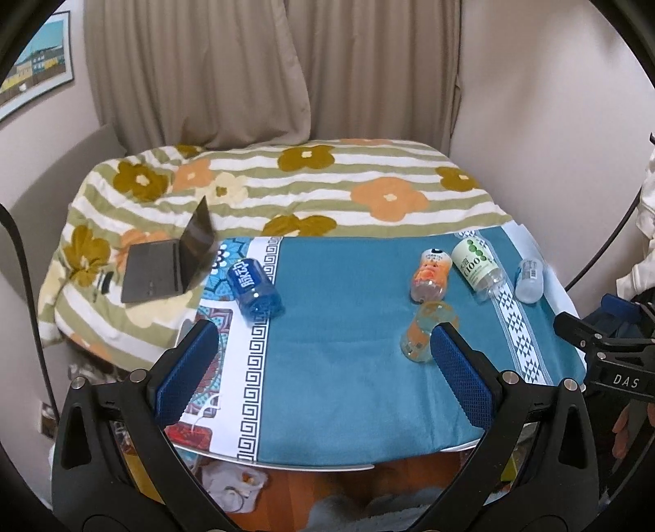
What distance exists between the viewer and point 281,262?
18.39 inches

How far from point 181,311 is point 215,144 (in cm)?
118.2

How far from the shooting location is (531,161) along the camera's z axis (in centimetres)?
71.9

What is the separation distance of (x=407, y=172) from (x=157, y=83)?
1444 millimetres

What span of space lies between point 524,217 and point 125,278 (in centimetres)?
152.5

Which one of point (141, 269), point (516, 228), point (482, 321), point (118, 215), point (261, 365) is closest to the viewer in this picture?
point (261, 365)

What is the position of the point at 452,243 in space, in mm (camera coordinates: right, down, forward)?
(276, -17, 499)

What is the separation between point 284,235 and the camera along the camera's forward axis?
0.793m

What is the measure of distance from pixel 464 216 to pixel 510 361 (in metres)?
0.614

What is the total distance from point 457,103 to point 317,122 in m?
0.831

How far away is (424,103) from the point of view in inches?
48.49

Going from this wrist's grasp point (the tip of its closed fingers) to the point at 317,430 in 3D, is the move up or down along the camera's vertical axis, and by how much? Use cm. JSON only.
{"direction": "down", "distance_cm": 19.3}

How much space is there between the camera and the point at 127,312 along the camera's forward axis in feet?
1.895

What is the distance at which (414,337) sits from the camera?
0.304 metres

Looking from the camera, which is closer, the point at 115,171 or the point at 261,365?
the point at 261,365

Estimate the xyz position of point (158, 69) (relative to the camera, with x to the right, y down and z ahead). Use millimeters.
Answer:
(-936, -1023, 894)

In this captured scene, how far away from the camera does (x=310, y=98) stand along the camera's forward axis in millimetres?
1228

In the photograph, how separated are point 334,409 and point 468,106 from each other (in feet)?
4.783

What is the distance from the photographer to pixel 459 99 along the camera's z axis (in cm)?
108.4

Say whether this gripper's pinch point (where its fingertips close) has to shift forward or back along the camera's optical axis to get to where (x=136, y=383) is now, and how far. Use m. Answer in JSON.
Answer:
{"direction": "back", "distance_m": 0.075}

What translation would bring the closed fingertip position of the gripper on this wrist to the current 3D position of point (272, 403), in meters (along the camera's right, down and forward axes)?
(-0.070, 0.169, 0.158)

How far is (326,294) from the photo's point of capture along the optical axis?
16.41 inches

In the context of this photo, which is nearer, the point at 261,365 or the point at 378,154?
the point at 261,365

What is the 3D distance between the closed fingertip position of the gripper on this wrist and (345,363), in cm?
23.8

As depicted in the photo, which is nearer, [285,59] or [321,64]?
[285,59]

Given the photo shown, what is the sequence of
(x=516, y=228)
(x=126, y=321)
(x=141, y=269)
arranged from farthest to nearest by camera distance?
(x=141, y=269) → (x=126, y=321) → (x=516, y=228)

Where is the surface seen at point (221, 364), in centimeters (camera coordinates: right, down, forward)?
(-15.4, 16.7, 32.4)
